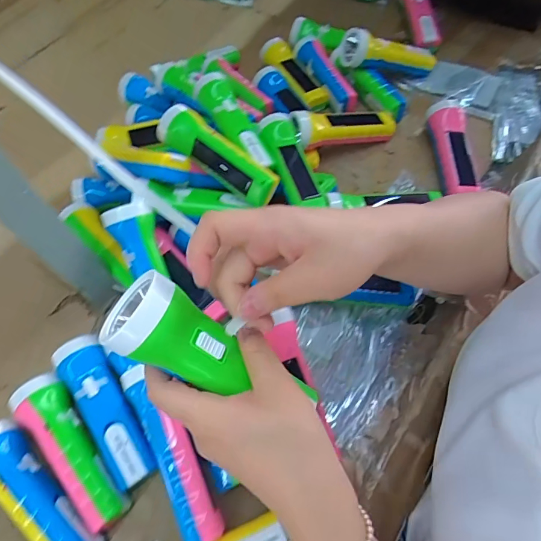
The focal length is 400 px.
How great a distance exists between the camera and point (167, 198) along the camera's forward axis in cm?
47.1

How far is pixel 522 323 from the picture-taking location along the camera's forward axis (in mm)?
284

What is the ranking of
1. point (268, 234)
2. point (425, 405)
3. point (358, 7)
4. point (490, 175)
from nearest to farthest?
1. point (268, 234)
2. point (425, 405)
3. point (490, 175)
4. point (358, 7)

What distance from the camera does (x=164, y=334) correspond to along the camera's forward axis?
247 millimetres

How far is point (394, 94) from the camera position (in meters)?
0.588

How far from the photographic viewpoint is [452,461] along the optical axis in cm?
28.4

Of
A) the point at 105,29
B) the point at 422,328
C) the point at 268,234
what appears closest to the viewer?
the point at 268,234

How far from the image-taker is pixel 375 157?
0.585 m

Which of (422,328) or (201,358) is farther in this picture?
(422,328)

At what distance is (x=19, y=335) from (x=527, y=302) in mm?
546

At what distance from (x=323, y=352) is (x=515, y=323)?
0.671 ft

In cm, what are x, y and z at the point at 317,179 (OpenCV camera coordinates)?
(6.2, -12.1, 52.7)

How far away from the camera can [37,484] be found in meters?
0.384

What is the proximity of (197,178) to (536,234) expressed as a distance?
362 mm

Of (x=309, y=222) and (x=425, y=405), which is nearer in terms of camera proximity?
(x=309, y=222)

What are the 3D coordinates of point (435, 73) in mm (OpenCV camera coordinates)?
(268, -320, 638)

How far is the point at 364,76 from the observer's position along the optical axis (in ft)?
2.001

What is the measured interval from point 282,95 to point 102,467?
556 mm

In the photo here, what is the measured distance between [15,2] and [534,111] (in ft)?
3.646

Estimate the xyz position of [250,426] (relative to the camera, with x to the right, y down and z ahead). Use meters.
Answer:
(-0.012, 0.093, 0.239)

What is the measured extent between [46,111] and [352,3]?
791mm

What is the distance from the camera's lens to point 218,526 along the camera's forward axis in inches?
13.33

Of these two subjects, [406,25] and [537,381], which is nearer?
[537,381]
